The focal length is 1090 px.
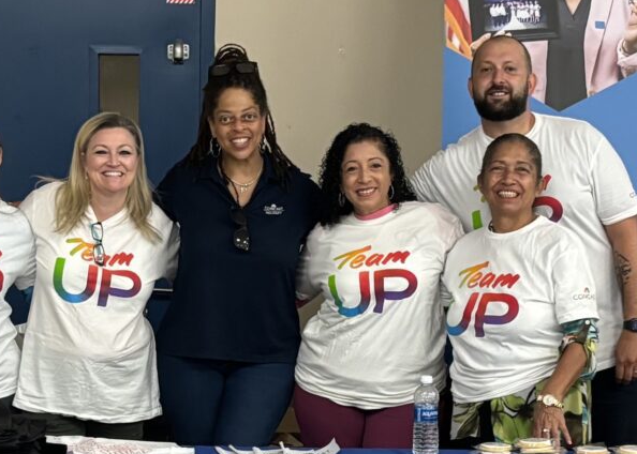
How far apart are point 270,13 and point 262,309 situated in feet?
5.82

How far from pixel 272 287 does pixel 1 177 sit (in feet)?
5.86

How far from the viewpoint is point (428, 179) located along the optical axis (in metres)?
3.30

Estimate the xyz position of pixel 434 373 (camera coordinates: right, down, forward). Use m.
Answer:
(0.30, 0.38, 2.84)

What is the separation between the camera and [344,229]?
2.91m

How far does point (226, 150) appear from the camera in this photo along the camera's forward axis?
9.71 feet

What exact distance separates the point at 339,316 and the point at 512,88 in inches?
35.2

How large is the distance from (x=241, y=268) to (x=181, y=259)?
0.56 feet

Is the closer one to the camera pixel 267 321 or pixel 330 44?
pixel 267 321

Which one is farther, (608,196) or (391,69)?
(391,69)

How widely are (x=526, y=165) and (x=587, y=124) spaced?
55 cm

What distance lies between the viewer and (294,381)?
292cm

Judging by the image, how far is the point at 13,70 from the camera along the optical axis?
13.7 ft

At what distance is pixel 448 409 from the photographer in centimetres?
318

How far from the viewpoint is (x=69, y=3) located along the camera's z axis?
13.7 ft

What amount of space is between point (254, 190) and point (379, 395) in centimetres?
65

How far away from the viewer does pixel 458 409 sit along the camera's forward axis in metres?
2.73

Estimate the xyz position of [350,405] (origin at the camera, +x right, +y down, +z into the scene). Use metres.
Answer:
(0.08, 0.46, 2.79)

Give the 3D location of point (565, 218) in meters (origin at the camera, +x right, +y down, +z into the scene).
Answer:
(0.69, -0.02, 3.10)

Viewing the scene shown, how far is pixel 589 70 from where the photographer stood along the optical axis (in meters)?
3.87
